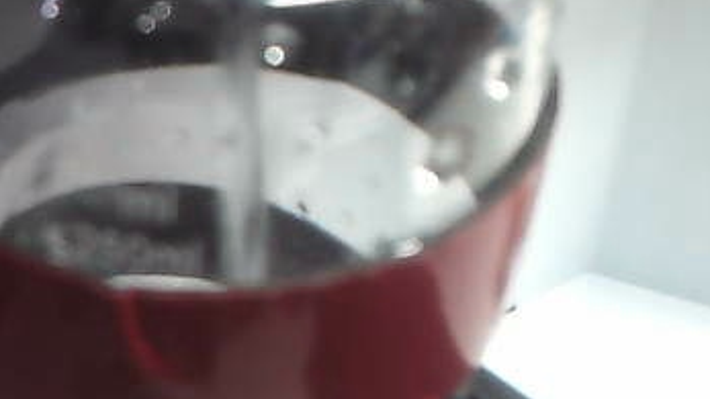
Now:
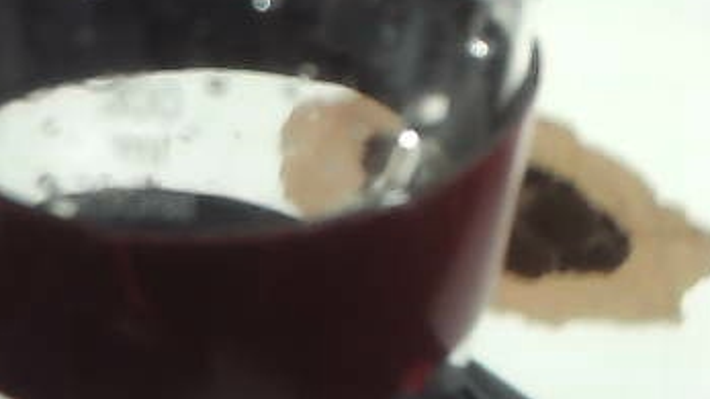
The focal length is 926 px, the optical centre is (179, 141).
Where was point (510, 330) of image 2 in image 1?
out of view
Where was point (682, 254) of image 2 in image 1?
out of view
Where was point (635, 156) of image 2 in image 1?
out of view
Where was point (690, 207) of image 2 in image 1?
out of view
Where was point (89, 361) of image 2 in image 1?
on the gripper
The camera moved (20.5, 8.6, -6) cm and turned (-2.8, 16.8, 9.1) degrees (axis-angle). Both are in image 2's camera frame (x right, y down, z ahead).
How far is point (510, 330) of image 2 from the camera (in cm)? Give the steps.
Match in image 1: out of view, so can't triangulate
Depth by eye ≈ 20.0 cm
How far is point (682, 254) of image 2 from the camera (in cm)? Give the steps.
Match in image 1: out of view, so can't triangulate
Depth by eye ≈ 21.6 cm
